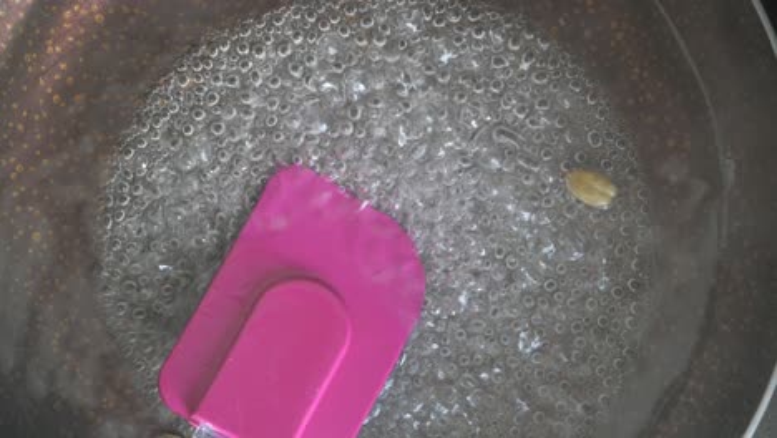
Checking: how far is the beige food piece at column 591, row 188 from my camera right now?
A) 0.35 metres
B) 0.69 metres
A) 0.35 metres
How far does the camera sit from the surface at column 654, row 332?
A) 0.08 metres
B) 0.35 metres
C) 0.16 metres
B) 0.35 metres
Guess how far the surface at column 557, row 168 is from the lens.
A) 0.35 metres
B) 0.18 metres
A) 0.35 metres
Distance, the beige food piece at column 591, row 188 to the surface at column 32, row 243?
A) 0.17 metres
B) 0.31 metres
A) 0.17 metres
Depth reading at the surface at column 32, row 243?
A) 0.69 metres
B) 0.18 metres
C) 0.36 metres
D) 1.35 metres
C) 0.36 metres
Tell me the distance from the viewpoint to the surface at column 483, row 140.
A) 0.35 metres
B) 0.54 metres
A) 0.35 metres
